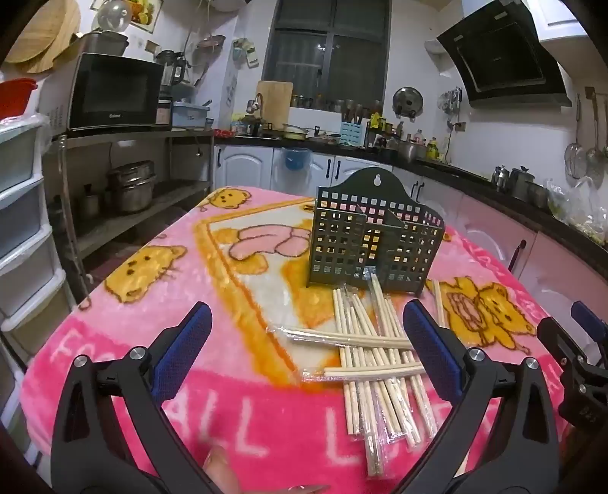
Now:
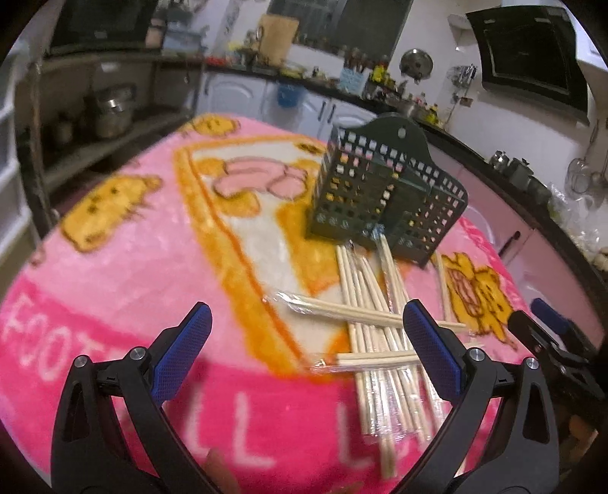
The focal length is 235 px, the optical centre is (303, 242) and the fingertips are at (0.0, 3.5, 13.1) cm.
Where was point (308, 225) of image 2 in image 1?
[308, 275]
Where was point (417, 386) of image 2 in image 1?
[405, 395]
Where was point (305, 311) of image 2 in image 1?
[300, 338]
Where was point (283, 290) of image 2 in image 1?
[284, 325]
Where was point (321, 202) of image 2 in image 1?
[314, 255]
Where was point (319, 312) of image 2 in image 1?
[312, 338]
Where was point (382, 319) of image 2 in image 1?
[370, 341]
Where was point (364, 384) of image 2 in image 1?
[351, 393]
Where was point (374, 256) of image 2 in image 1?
[367, 293]
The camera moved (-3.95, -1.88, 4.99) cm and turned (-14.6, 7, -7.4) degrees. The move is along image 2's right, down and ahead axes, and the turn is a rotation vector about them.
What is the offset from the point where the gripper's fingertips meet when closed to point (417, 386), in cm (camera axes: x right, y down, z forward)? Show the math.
Same point in image 1: (405, 395)
Lens distortion: too large to triangulate
Depth ≈ 14.5 cm
Right of the camera ≈ 9.1 cm
Down from the camera ≈ 11.5 cm
From the fingertips = (right, down, depth) - fingertips = (9.1, 11.5, 14.5) - (0.0, 3.5, 13.1) = (9.1, 8.0, 1.4) cm
Between the fingers? no
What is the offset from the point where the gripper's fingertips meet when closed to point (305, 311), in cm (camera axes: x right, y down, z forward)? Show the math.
Same point in image 1: (300, 338)
Lens distortion: small
With the camera's turn undone = (300, 338) rotated by (14.6, -7, 7.4) degrees = (264, 271)
Disparity in x = 264 - 305 = -41 px
Pixels from centre = 264 - 303 = -39 px
Depth = (focal length · move right - pixels from centre · move ahead) / disparity = (235 · (-3.95) - (-39) · 4.99) / (-41) = (-928.25 - (-194.61)) / (-41) = -733.64 / (-41) = 17.9 cm
Right of the camera ≈ 0.2 cm
Down from the camera ≈ 5.4 cm
From the fingertips = (right, down, depth) - fingertips = (0.2, 5.4, 17.9) - (0.0, 3.5, 13.1) = (0.2, 1.9, 4.8) cm
Between the fingers? no
